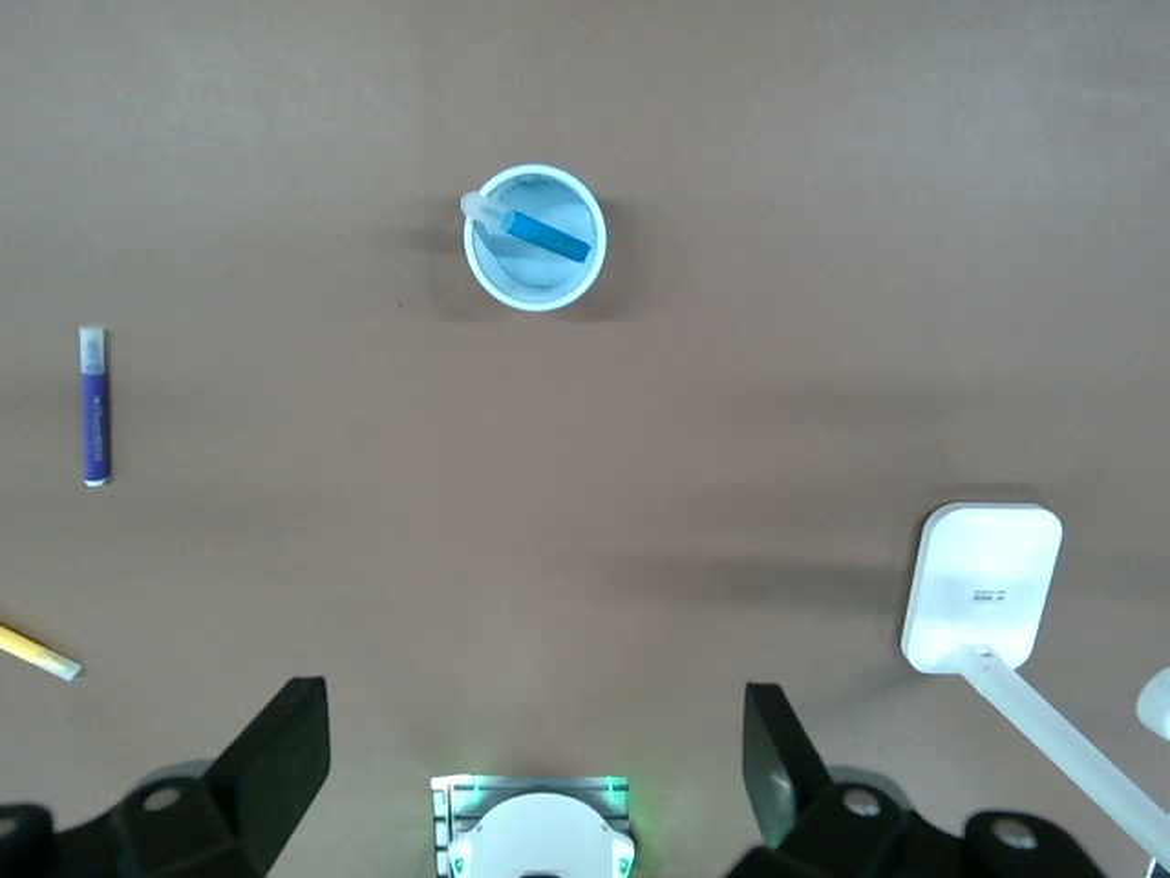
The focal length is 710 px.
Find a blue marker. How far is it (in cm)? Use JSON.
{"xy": [95, 388], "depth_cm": 55.9}
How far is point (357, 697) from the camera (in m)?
0.667
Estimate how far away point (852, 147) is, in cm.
52.7
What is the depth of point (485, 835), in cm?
67.8
